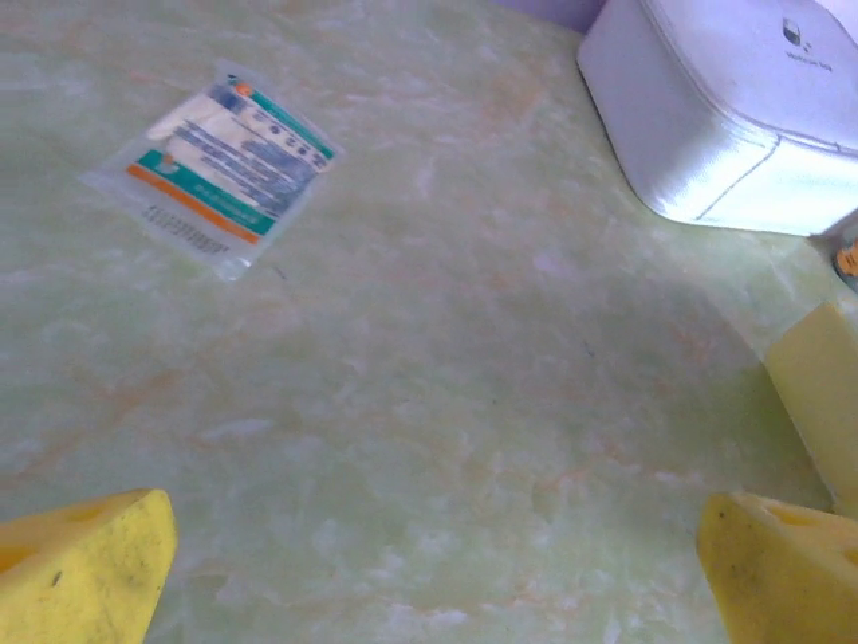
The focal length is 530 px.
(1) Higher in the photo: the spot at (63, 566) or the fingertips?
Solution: the fingertips
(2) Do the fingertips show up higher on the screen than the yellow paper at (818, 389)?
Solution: no
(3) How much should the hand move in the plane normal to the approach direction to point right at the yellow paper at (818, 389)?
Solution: right by 9.5 inches, down by 5.0 inches
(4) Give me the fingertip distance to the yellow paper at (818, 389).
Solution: 13.4 inches
